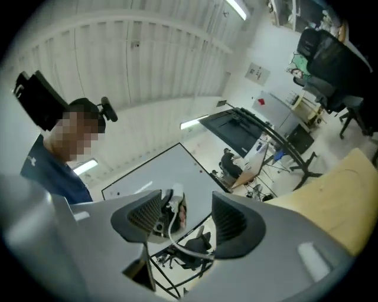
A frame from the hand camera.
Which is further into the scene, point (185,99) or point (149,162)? Of point (185,99) and point (149,162), the one farther from the camera is point (185,99).
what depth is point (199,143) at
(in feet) The camera depth at point (199,143) is 16.0 feet.
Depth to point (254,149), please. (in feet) Point (254,149) sits 8.9 feet from the camera.
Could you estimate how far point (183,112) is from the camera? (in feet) Seen from the camera, point (183,112) lies at a depth of 8.5 feet.
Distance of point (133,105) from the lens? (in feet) The depth of point (133,105) is 4.7 feet.
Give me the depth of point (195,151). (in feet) The range from the camera to point (195,151) is 17.5 feet.
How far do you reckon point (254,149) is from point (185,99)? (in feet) Between point (254,149) and point (185,99), the distance is 9.1 feet.
